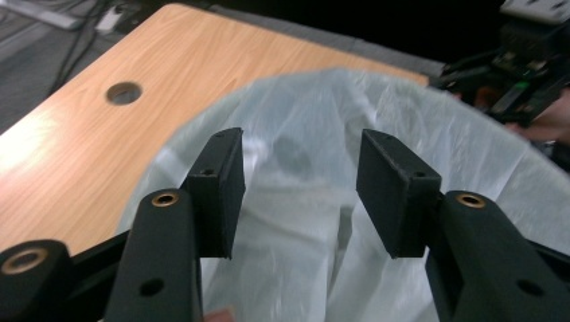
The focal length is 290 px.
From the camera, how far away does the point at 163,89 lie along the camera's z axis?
0.43 meters

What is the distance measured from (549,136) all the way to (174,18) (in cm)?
60.0

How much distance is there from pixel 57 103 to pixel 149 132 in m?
0.14

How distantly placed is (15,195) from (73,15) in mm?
1694

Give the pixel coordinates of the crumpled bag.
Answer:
[323,187]

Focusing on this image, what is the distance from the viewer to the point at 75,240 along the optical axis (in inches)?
11.79

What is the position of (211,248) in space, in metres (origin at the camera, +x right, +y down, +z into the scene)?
(-0.021, 0.026, 0.085)

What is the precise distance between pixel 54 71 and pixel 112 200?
1371 millimetres

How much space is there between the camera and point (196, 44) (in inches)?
19.70

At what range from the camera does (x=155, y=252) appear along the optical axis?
2.30 inches

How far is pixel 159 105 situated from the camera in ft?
1.36

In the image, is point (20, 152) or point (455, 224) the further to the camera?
point (20, 152)

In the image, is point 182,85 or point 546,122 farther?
point 182,85

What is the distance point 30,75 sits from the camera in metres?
1.28

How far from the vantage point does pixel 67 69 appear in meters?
1.32

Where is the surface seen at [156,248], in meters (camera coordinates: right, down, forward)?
(-0.026, 0.018, 0.060)

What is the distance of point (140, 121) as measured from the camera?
1.296ft

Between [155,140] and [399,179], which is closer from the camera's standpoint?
[399,179]
